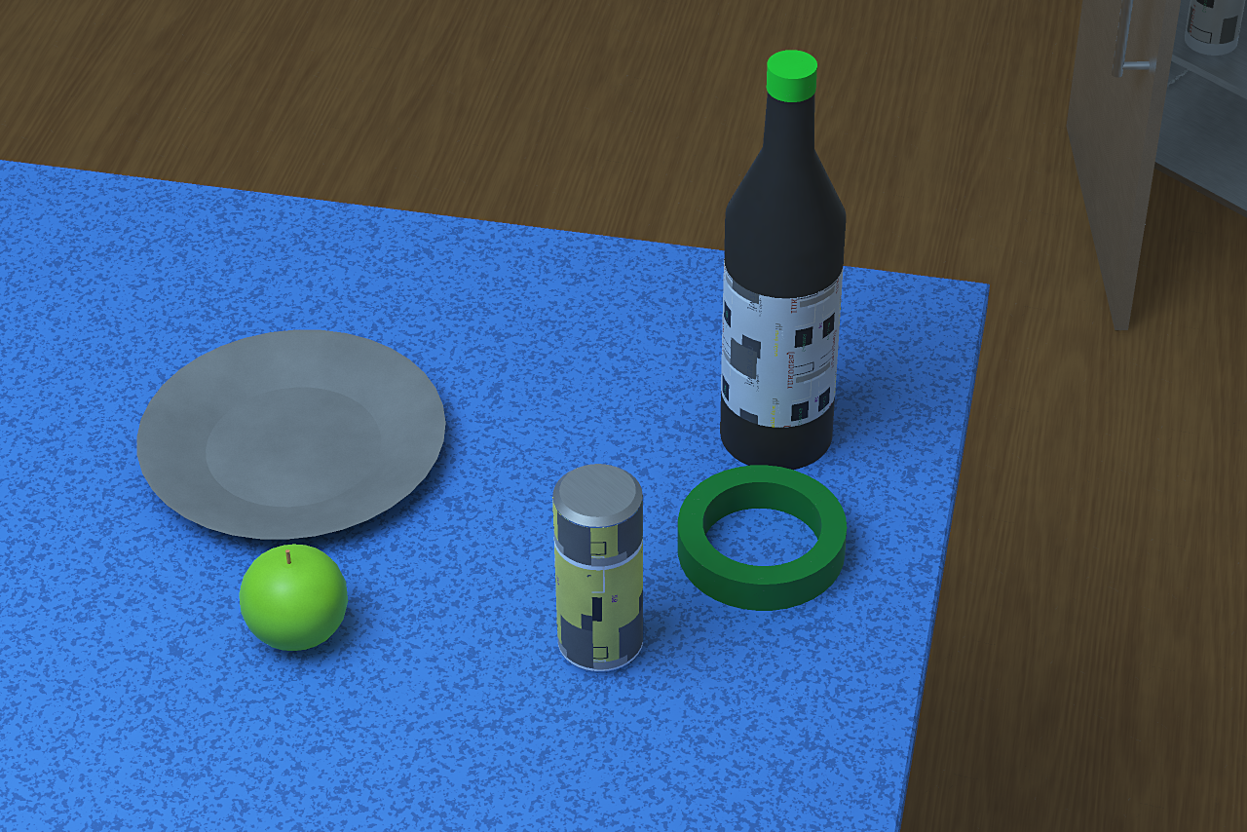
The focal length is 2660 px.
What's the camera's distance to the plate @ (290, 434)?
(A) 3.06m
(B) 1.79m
(B)
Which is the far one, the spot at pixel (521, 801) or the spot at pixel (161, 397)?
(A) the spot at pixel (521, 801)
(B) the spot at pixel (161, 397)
(B)
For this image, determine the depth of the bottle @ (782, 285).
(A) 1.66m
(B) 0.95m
(A)
